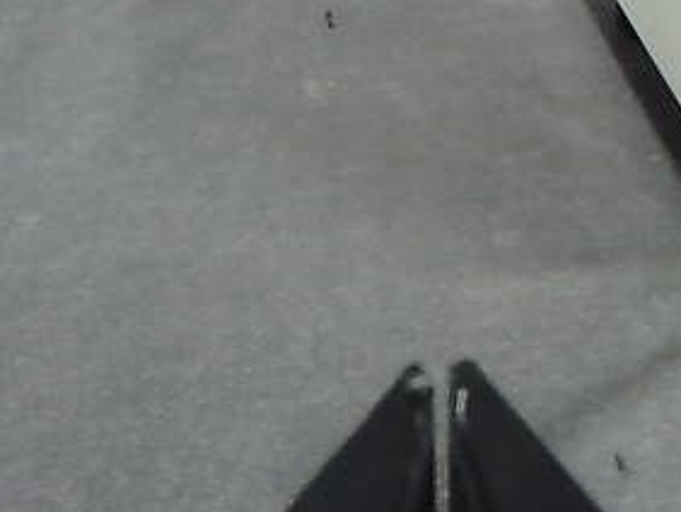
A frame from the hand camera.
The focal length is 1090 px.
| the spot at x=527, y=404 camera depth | 10.9 in. |
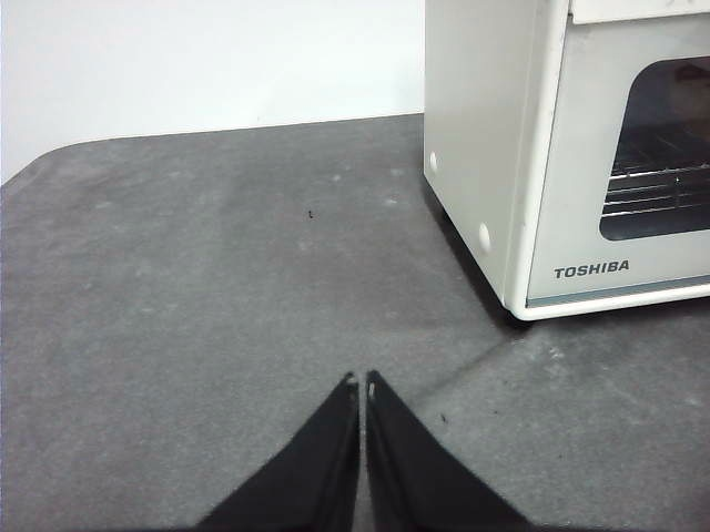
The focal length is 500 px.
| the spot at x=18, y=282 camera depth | 15.4 in. |
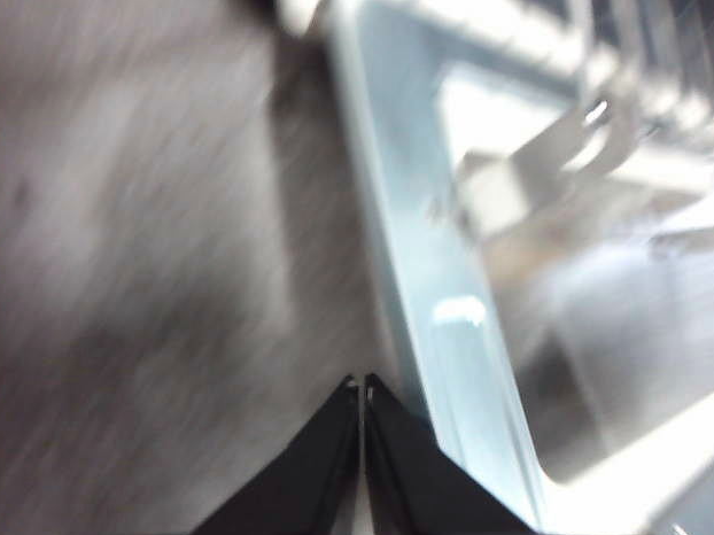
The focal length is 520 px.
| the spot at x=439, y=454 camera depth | 3.3 in. |
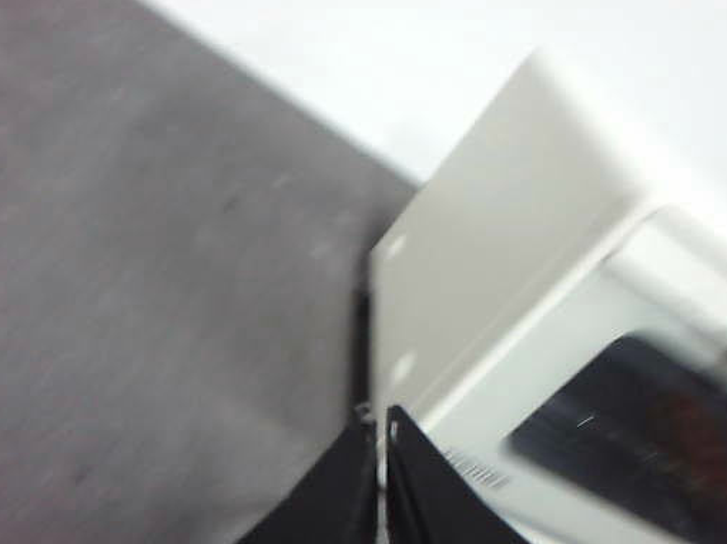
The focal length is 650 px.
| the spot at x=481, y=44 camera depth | 26.3 in. |
